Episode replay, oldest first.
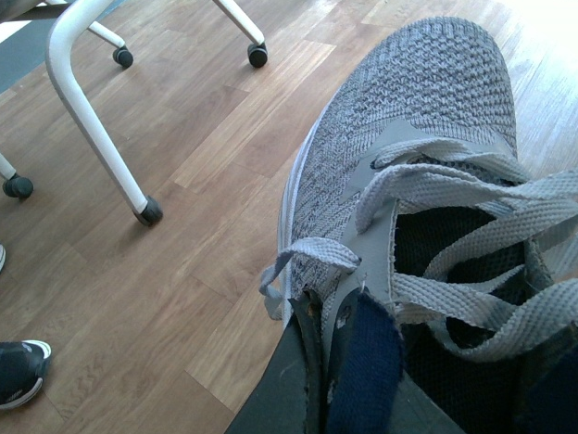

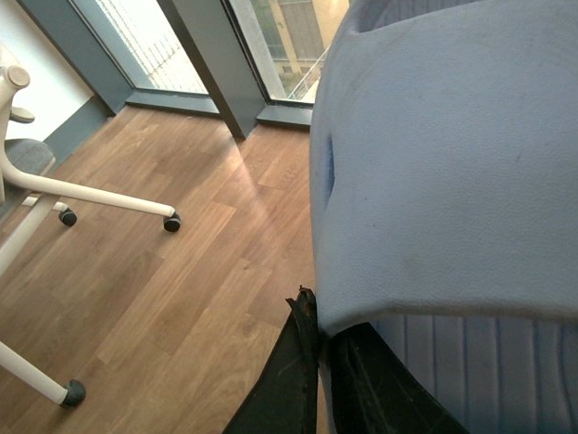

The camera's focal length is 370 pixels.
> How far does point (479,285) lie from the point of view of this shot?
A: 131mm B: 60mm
B
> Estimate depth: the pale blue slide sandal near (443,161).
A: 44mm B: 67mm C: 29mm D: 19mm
B
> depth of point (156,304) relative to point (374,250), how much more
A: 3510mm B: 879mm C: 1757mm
B
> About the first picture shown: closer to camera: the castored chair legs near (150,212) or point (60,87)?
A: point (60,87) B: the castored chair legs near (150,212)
A
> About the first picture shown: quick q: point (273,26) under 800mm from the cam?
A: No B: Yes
A
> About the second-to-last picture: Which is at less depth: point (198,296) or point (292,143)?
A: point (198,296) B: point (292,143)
A
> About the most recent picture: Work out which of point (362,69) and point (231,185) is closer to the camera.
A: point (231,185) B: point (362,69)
B
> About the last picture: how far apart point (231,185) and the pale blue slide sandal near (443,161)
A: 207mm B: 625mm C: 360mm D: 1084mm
D
